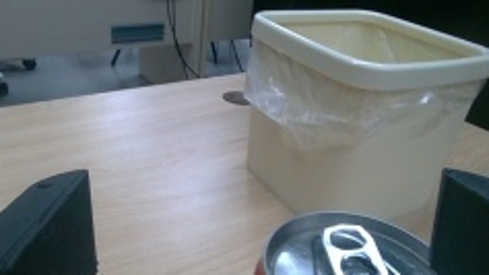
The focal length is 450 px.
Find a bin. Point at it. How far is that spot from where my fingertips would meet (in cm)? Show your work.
Where the fingertips would meet: at (255, 199), depth ≈ 11.4 cm
Bin: at (364, 85), depth ≈ 30.2 cm
Ahead = object depth - fingertip depth = 30.2 - 11.4 = 18.8 cm
Right of the fingertips ≈ 9.0 cm
Down from the fingertips ≈ -6.4 cm
Total distance = √(ahead² + right² + down²) = √(18.8² + 9.0² + (-6.4)²) = 21.8 cm
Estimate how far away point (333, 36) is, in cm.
45.2
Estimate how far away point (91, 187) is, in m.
0.41
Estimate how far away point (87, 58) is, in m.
2.51
